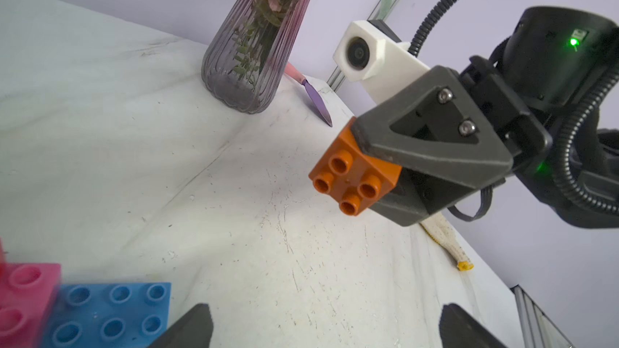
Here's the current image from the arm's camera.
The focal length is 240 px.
<question>Always grabbing the rightmost remaining item in view, which of the orange-brown lego brick at (348,175) or the blue brick at (106,320) gets picked second?</question>
<answer>the blue brick</answer>
<question>Which way would you flick the blue brick at (106,320), left or right from the camera's view, to widen its gap to the orange-brown lego brick at (348,175)?</question>
<answer>left</answer>
